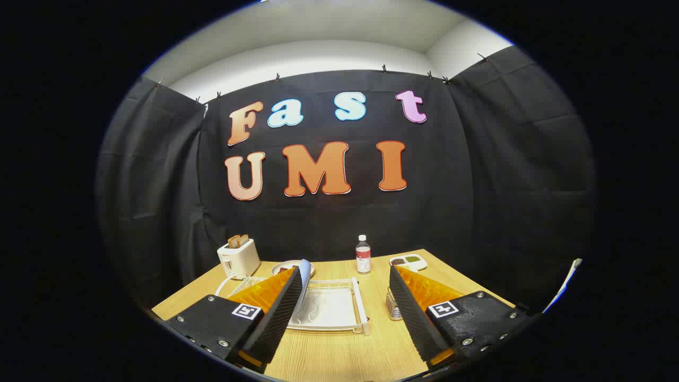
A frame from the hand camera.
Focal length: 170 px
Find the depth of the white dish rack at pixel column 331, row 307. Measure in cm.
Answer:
~41.3 cm.
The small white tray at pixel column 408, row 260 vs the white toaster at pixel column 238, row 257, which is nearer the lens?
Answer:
The white toaster.
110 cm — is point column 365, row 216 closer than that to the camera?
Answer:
Yes.
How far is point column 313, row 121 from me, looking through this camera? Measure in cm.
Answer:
~83.4 cm.
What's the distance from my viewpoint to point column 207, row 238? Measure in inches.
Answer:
~31.7 in.
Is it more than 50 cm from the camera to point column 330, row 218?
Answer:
Yes.
